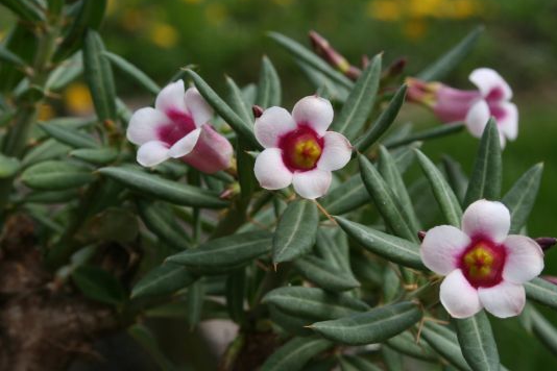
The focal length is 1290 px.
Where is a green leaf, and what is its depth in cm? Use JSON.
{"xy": [163, 188], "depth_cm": 31.3}
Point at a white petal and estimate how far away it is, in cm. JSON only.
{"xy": [443, 248], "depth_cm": 27.4}
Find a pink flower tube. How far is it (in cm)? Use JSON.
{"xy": [178, 131], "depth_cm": 30.8}
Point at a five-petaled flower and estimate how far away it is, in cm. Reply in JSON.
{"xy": [482, 262], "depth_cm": 27.8}
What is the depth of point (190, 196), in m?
0.32
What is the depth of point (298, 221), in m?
0.30
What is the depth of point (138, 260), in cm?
37.8
